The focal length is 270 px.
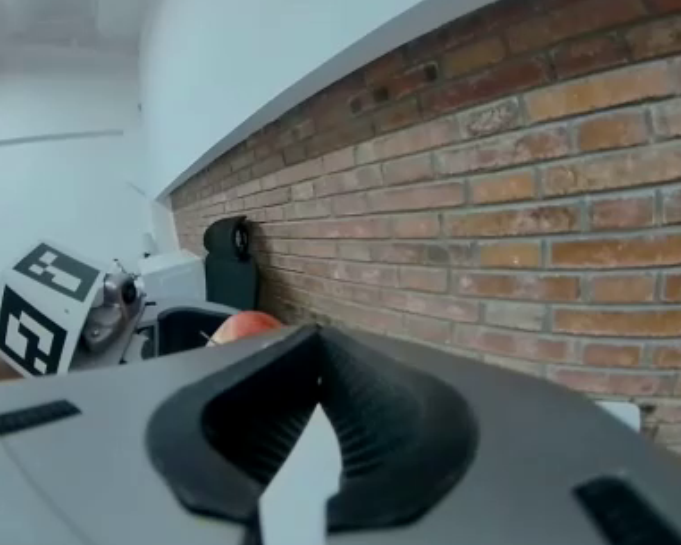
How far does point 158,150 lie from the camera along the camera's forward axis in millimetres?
1415

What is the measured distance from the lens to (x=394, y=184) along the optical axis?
1.731 feet

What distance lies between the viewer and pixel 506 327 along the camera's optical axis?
1.520 feet

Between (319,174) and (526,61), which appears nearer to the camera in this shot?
(526,61)

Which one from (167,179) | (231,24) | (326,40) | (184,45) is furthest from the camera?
(167,179)

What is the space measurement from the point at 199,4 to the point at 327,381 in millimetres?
1238

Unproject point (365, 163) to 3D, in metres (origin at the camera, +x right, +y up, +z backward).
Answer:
(0.057, 0.238, -0.558)

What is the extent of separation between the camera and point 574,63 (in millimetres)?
232

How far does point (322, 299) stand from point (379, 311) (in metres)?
0.21

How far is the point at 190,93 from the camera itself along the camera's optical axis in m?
0.83

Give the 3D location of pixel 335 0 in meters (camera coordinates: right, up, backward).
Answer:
(-0.008, 0.446, -0.303)

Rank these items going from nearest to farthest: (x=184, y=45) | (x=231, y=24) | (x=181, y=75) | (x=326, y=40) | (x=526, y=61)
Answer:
(x=526, y=61) → (x=326, y=40) → (x=231, y=24) → (x=184, y=45) → (x=181, y=75)

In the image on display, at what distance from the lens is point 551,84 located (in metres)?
0.27

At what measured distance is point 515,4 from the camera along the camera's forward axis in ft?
0.77

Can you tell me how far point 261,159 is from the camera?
839mm

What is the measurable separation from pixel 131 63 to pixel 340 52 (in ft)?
8.64

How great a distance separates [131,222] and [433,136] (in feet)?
7.87

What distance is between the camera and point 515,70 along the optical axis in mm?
292

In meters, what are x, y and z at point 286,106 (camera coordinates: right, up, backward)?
(-0.136, 0.404, -0.571)

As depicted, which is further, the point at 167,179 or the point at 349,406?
the point at 167,179

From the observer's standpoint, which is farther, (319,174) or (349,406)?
(319,174)

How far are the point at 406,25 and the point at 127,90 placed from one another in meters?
2.62

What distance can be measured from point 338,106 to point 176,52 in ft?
3.38
